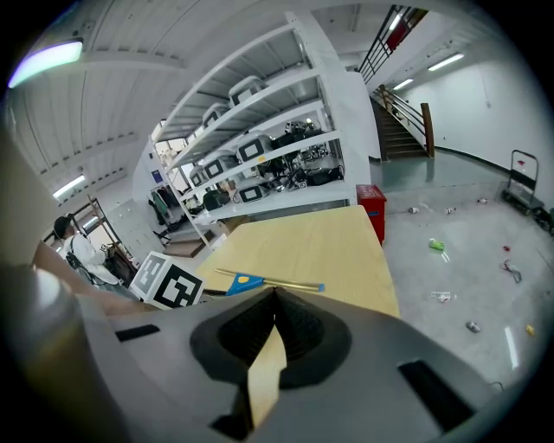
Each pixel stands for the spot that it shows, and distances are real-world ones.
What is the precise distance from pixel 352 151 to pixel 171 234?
4987mm

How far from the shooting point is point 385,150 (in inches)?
88.50

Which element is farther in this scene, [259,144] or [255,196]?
[255,196]

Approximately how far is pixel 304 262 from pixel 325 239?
3.87 inches

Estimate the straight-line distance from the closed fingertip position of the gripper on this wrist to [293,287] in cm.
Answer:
18.0

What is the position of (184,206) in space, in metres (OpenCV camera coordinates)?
(-1.255, -0.256, 1.566)

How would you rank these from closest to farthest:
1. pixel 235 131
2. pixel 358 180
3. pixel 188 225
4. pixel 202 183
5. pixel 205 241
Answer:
pixel 358 180 → pixel 235 131 → pixel 202 183 → pixel 205 241 → pixel 188 225

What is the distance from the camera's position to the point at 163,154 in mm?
1204

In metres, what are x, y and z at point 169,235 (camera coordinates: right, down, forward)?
(-3.625, 0.359, 3.686)

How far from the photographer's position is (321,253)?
318mm

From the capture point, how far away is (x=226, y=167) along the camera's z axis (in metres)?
1.190

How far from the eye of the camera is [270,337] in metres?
0.185

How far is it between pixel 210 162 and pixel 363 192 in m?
1.439

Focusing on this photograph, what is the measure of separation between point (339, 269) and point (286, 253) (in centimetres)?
15.7

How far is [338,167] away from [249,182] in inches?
34.52

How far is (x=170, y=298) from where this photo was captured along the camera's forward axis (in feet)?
0.403

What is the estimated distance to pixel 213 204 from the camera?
5.683ft

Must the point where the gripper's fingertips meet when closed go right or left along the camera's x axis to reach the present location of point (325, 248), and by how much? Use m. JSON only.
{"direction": "right", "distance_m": 0.134}

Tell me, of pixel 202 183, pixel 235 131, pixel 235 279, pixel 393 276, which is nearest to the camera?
pixel 235 279

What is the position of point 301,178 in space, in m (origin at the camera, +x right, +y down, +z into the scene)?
(0.233, -0.438, 1.186)

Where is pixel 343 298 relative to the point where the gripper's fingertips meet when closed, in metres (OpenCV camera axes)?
(0.124, 0.078, 0.094)

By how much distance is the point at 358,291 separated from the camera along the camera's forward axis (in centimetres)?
19.9

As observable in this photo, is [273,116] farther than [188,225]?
No

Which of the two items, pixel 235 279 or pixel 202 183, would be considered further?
pixel 202 183

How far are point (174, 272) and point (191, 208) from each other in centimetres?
567.8

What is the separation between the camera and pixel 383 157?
2.334 meters

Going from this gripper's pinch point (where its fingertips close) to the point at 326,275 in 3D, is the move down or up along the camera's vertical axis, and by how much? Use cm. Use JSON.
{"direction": "down", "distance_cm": 5.3}
